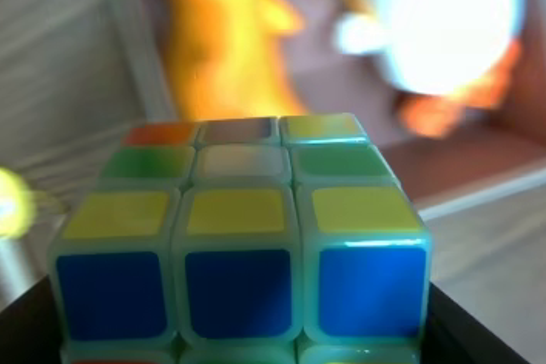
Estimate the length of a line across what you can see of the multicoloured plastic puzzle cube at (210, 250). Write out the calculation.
True size ≈ 5.4 cm
Endpoints: (50, 250), (429, 250)
Apparent size = 429 − 50 = 379 px
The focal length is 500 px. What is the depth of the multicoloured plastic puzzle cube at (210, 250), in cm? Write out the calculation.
Distance from the camera = focal length × true size / apparent size = 500 × 5.4 / 379 = 7.1 cm
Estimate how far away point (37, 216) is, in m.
0.315
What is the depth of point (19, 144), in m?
0.304
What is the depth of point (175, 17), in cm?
24.7
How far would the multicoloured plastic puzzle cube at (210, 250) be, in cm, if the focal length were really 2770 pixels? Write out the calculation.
Distance from the camera = focal length × true size / apparent size = 2770 × 5.4 / 379 = 39.5 cm
